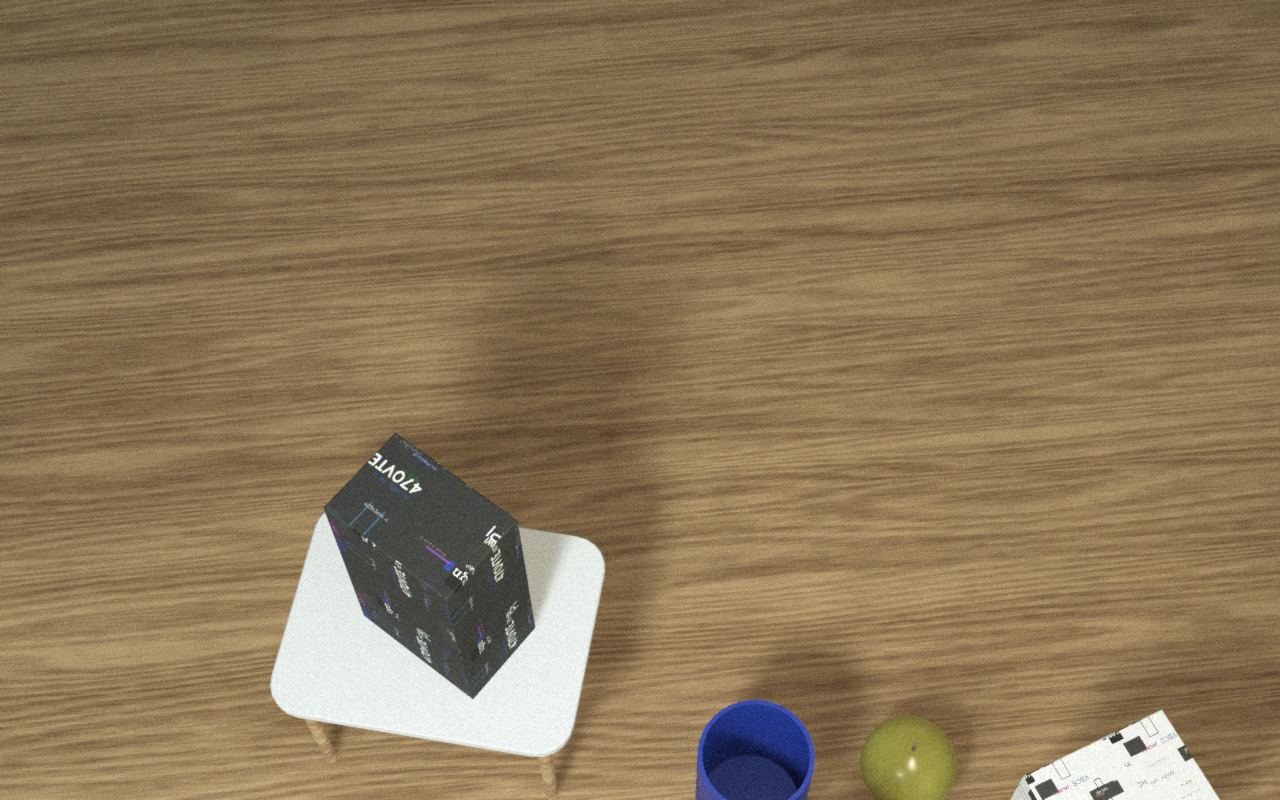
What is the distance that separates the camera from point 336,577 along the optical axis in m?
1.180

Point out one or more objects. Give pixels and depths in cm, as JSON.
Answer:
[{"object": "box", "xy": [434, 564], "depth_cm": 100.8}]

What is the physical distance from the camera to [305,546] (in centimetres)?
133.7

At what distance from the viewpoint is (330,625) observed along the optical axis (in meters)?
1.164

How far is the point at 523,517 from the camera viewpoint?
1347mm

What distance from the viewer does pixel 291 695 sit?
3.741 ft

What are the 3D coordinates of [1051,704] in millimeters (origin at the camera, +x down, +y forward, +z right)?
(216, 1269, 291)

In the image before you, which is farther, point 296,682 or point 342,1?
point 342,1

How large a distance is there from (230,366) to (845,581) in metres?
0.510

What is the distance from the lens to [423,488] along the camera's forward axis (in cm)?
103.2

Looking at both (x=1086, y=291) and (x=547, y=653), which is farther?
(x=1086, y=291)

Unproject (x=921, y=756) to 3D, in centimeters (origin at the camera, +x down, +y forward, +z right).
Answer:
(23.7, 119.0, 18.7)

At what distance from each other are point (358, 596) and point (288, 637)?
0.204ft

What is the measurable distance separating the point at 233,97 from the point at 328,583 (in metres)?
0.553

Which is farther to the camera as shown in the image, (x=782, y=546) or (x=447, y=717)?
(x=782, y=546)

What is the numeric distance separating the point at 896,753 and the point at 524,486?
0.352 meters

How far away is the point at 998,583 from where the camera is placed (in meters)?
1.315

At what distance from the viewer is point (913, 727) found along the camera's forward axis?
1.203 meters
